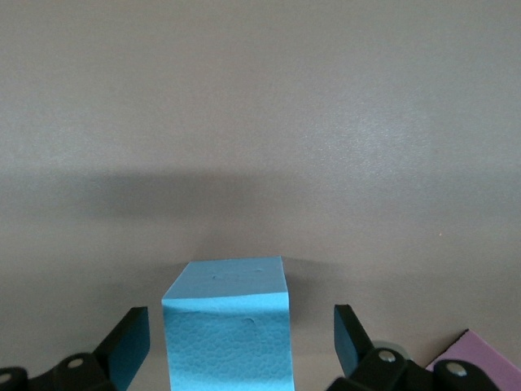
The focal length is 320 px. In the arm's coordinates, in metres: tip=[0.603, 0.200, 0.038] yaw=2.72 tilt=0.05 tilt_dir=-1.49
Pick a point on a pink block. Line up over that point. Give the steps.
Pink block: at (470, 349)
Spot straight below the gripper: (241, 311)
Error right in the image ≈ 0.141 m
Error up in the image ≈ -0.042 m
Image right, in the arm's axes = (cos(yaw), sin(yaw)) = (cos(2.72), sin(2.72)) = (-0.912, 0.409)
Image up, in the arm's axes = (-sin(yaw), cos(yaw)) = (-0.409, -0.912)
Move = error right * image right + error up * image up = 0.141 * (-0.912, 0.409) + (-0.042) * (-0.409, -0.912) = (-0.111, 0.096) m
Target = tip + move = (0.603, 0.200) + (-0.111, 0.096) = (0.492, 0.296) m
Distance to move = sqrt((-0.111)^2 + 0.096^2) = 0.147 m
Lined up to begin with (within 0.02 m)? 0.147 >= 0.02, so no
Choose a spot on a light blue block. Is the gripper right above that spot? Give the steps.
Light blue block: at (226, 307)
Spot straight below the gripper: (241, 311)
Error right in the image ≈ -0.005 m
Error up in the image ≈ 0.011 m
Image right, in the arm's axes = (cos(yaw), sin(yaw)) = (cos(2.72), sin(2.72)) = (-0.912, 0.409)
Image up, in the arm's axes = (-sin(yaw), cos(yaw)) = (-0.409, -0.912)
Move = error right * image right + error up * image up = -0.005 * (-0.912, 0.409) + 0.011 * (-0.409, -0.912) = (0.000, -0.012) m
Target = tip + move = (0.603, 0.200) + (0.000, -0.012) = (0.603, 0.188) m
Distance to move = sqrt(0.000^2 + (-0.012)^2) = 0.012 m
Lined up (within 0.02 m)? 0.012 < 0.02, so yes
